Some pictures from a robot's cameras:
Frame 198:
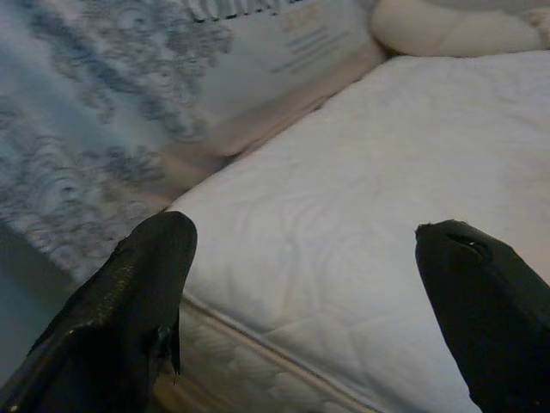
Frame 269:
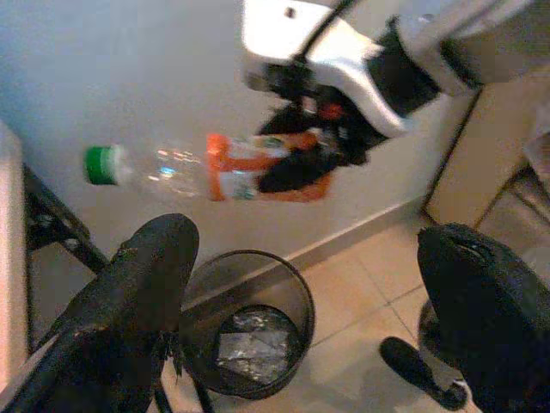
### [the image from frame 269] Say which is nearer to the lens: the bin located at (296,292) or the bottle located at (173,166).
The bottle is nearer the lens.

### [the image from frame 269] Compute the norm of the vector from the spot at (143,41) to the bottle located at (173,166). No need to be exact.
187 mm

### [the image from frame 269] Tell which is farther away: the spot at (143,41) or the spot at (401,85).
That would be the spot at (143,41).

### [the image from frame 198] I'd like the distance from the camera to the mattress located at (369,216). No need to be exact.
Its depth is about 491 mm.

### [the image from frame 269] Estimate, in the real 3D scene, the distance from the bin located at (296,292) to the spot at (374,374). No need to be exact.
Around 260 mm, point to point.

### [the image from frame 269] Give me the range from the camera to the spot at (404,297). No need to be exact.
Somewhere near 875 mm.

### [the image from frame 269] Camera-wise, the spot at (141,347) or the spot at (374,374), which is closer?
That's the spot at (141,347).

